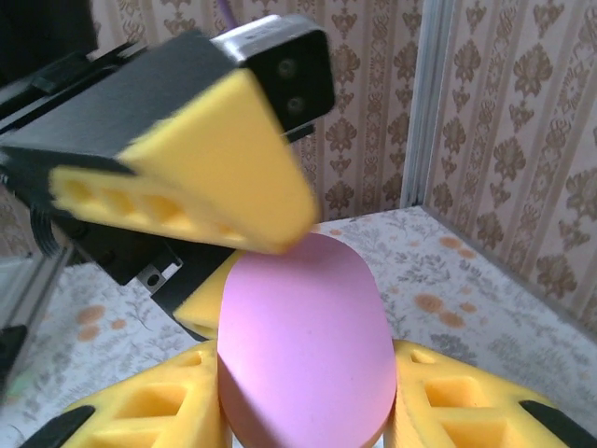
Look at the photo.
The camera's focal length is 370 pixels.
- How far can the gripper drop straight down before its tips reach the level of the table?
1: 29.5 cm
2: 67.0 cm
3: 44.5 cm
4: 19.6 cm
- 1
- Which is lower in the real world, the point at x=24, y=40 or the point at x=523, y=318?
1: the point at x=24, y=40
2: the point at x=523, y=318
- 2
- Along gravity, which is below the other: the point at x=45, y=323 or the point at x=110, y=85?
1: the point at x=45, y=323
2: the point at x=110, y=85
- 1
